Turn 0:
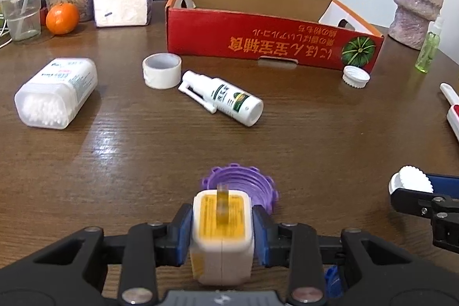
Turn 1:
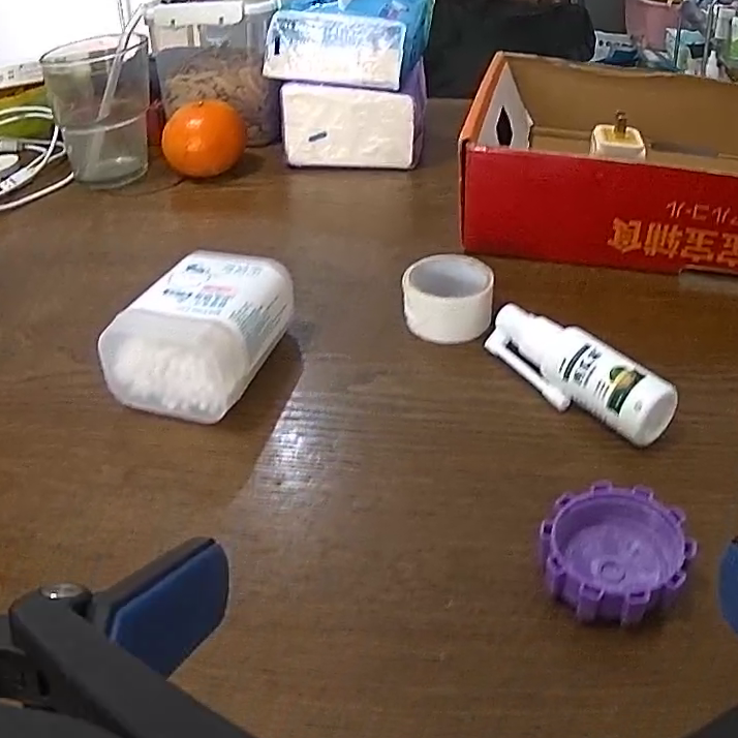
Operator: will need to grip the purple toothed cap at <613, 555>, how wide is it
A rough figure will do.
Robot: roughly 53 mm
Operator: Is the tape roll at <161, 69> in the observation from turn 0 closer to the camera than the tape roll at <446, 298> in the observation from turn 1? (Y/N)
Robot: Y
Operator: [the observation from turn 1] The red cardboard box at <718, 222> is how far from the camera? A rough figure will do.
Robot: roughly 419 mm
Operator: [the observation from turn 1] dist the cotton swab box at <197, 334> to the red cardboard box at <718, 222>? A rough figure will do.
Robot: roughly 284 mm
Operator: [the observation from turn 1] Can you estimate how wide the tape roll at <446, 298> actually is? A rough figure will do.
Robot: roughly 44 mm
